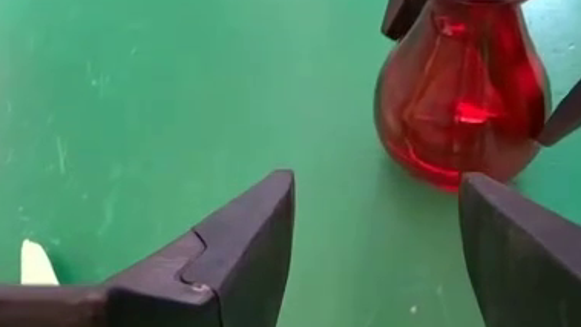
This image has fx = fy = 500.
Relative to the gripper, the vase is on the right.
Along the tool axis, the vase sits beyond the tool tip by 5.6 centimetres.
